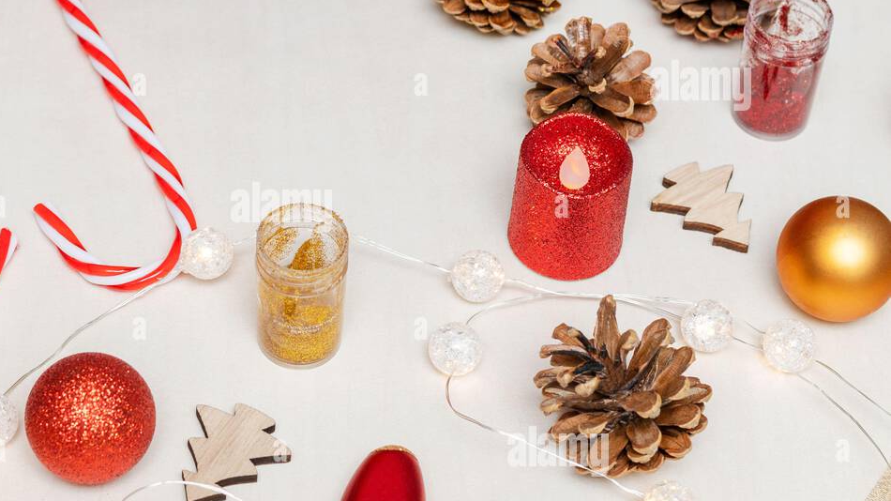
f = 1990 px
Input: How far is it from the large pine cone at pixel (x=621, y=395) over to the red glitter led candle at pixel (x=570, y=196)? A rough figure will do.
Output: 0.08 meters
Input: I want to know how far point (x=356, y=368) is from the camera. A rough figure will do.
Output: 0.75 meters
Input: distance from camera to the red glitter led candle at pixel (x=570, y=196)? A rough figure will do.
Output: 0.75 meters
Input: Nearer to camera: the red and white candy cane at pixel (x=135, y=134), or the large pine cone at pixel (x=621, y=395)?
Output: the large pine cone
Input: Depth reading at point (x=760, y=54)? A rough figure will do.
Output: 0.81 meters
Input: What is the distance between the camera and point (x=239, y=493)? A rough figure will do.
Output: 0.71 meters
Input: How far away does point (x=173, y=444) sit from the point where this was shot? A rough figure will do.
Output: 0.73 meters
